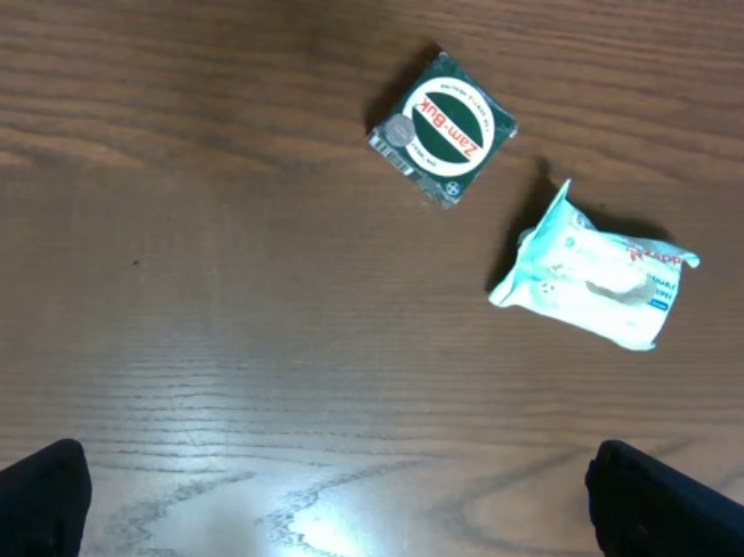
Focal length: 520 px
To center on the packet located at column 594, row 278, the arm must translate right.
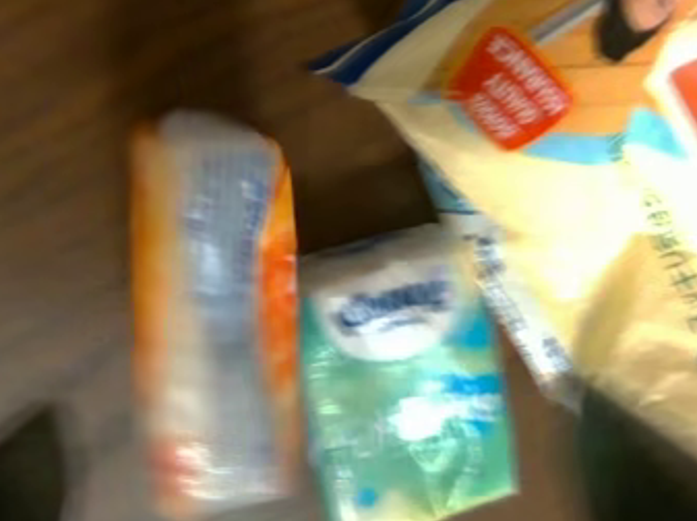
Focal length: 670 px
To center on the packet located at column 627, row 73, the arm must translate right.
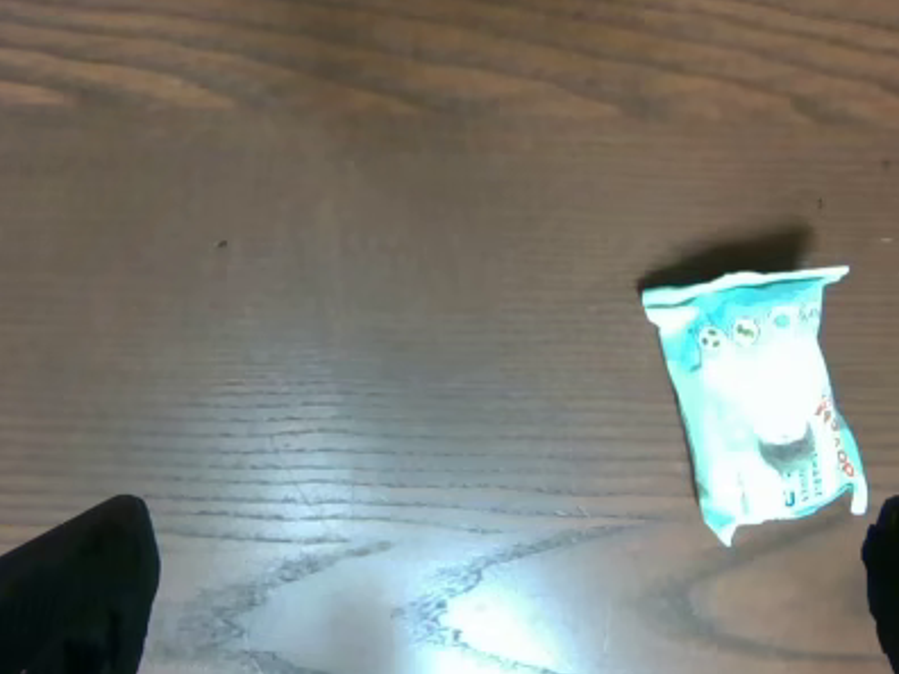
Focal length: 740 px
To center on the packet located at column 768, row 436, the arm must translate right.
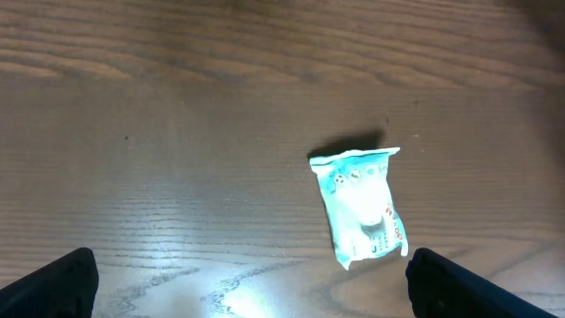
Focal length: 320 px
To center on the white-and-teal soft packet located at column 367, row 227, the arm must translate right.
